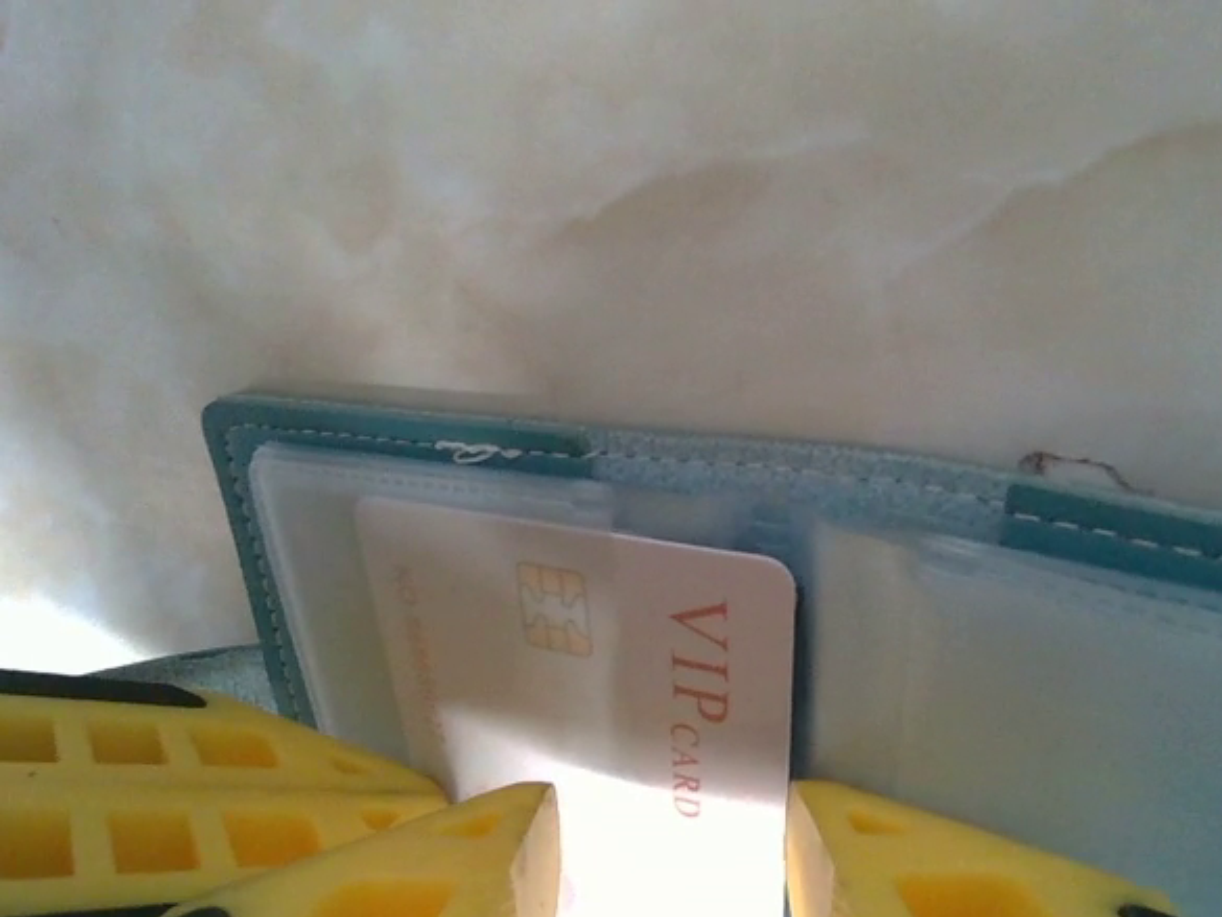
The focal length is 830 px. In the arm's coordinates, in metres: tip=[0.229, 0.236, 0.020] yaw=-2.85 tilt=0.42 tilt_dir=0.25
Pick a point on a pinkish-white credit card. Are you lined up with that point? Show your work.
Pinkish-white credit card: at (611, 667)
Spot straight below the gripper: (690, 792)
Offset right in the image ≈ -0.010 m
Offset up in the image ≈ 0.016 m
Image right, in the arm's axes = (cos(yaw), sin(yaw)) = (cos(-2.85), sin(-2.85)) = (-0.958, -0.287)
Image up, in the arm's axes = (-sin(yaw), cos(yaw)) = (0.287, -0.958)
Move = offset right × image right + offset up × image up = -0.010 × (-0.958, -0.287) + 0.016 × (0.287, -0.958) = (0.014, -0.012) m
Goal = tip + move = (0.229, 0.236) + (0.014, -0.012) = (0.243, 0.224) m
Length of the move = √(0.014² + (-0.012)²) = 0.018 m
Lined up (within 0.02 m)? 0.018 < 0.02, so yes
